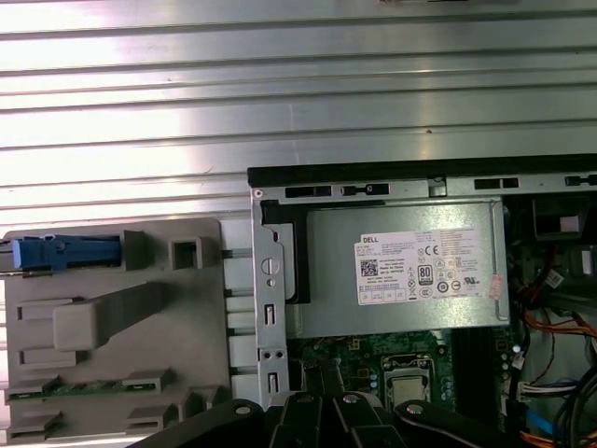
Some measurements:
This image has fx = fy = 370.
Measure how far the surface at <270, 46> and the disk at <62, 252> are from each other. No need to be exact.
28 cm or so.
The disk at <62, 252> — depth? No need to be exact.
The camera is 25 cm from the disk at <62, 252>.
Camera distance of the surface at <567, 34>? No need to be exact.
I'd say 39 cm.
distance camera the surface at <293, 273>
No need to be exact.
Looks like 21 cm.
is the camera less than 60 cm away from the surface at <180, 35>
Yes
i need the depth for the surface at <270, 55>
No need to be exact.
Maybe 39 cm.
